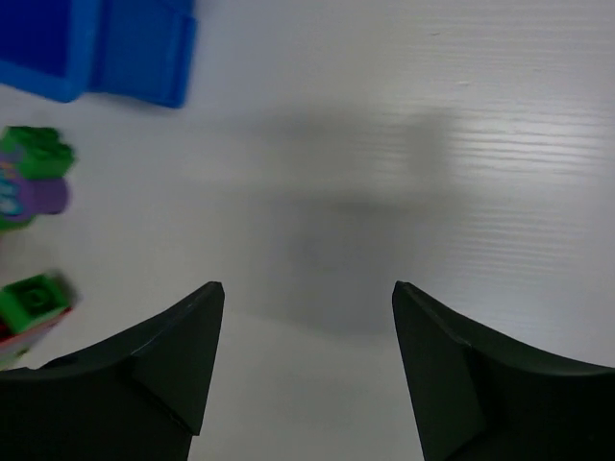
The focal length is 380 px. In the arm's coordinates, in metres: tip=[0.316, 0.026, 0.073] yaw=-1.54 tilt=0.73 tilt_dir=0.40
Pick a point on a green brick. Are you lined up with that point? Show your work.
Green brick: at (31, 302)
Where the gripper would land if lowered straight down: (352, 246)
Error right in the picture ≈ -0.222 m
Error up in the picture ≈ -0.047 m
Picture right, in the arm's axes = (cos(yaw), sin(yaw)) = (cos(-1.54), sin(-1.54)) = (0.031, -1.000)
Picture up, in the arm's axes = (-sin(yaw), cos(yaw)) = (1.000, 0.031)
Move = error right × picture right + error up × picture up = -0.222 × (0.031, -1.000) + (-0.047) × (1.000, 0.031) = (-0.054, 0.221) m
Goal = tip + move = (0.316, 0.026) + (-0.054, 0.221) = (0.262, 0.247) m
Length of the move = √((-0.054)² + 0.221²) = 0.228 m
Lined up (within 0.02 m)? 0.228 ≥ 0.02, so no
